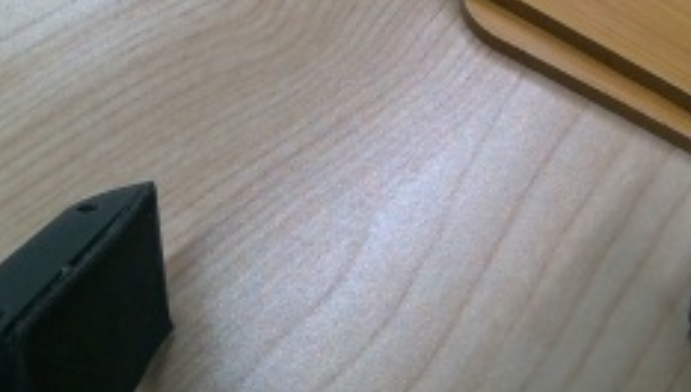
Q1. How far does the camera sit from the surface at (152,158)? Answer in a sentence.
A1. The surface at (152,158) has a depth from the camera of 4.5 inches.

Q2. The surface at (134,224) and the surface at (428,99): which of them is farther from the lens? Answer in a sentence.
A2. Depth comparison of the surface at (134,224) and the surface at (428,99): the farther is the surface at (428,99).

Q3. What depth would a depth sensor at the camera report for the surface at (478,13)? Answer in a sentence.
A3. Relative to the camera, the surface at (478,13) sits at a depth of 4.7 inches.

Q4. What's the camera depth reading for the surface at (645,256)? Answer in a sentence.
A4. The camera sees the surface at (645,256) at a depth of 4.0 inches.

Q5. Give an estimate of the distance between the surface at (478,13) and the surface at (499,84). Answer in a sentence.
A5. The distance separating the surface at (478,13) and the surface at (499,84) is roughly 0.6 inches.

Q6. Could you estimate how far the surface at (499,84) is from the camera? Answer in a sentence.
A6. The camera is separated from the surface at (499,84) by 4.6 inches.

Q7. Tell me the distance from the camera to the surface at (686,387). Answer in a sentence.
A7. The z-distance from the camera to the surface at (686,387) is 3.7 inches.

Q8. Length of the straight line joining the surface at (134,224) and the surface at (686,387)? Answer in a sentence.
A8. The straight-line distance between the surface at (134,224) and the surface at (686,387) is 3.2 inches.

